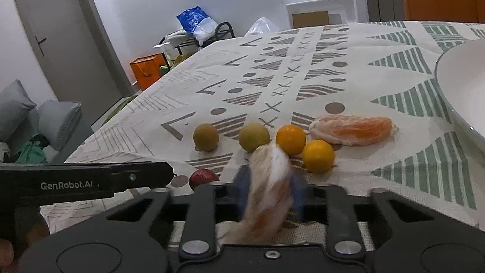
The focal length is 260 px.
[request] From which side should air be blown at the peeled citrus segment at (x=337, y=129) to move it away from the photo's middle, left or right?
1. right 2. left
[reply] 2
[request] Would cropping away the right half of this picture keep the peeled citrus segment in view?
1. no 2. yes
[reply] 1
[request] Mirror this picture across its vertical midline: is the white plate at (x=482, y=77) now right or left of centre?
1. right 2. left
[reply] 2
